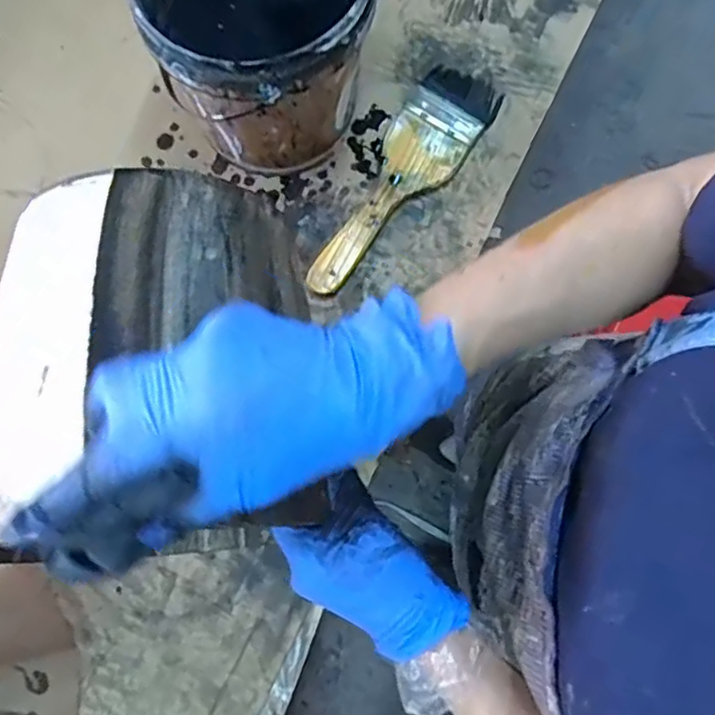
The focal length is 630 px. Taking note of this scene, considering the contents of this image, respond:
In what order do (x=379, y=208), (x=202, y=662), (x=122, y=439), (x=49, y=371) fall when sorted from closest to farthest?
1. (x=122, y=439)
2. (x=49, y=371)
3. (x=202, y=662)
4. (x=379, y=208)

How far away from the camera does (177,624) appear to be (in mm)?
505

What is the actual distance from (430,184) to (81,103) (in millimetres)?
343

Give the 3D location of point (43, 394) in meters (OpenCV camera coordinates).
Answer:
(-0.150, 0.017, 0.299)

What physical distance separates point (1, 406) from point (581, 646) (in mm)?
277

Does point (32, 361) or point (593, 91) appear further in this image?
point (593, 91)

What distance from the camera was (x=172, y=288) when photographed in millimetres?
328

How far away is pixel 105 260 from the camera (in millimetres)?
328

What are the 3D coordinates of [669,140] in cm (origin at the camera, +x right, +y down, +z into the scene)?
(67.7, -47.4, 137.3)

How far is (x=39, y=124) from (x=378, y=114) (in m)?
0.32

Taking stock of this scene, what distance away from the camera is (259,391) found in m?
0.23

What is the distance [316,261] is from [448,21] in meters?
0.28

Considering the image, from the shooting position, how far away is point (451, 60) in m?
0.60

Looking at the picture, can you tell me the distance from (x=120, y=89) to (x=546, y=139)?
0.99 meters

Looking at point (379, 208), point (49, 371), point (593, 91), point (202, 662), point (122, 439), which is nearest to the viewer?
point (122, 439)

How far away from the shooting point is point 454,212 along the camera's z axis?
57.9 centimetres

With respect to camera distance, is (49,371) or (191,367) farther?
(49,371)

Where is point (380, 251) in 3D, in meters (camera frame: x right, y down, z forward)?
(0.020, -0.098, 0.575)

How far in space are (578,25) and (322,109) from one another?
277 millimetres

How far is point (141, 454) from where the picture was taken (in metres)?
0.21

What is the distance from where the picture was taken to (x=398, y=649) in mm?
321

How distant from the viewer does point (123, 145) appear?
1.945 feet

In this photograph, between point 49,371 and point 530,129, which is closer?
point 49,371
